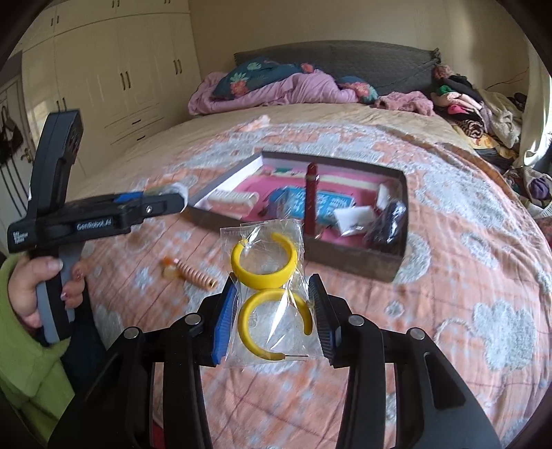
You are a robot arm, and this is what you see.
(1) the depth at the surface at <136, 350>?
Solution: Around 5.4 centimeters.
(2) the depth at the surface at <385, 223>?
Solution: Around 22.6 centimeters.
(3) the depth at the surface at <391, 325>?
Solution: Around 16.6 centimeters.
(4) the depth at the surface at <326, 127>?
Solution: Around 68.3 centimeters.
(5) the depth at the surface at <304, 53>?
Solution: Around 154.9 centimeters.
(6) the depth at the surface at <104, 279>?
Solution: Around 25.6 centimeters.
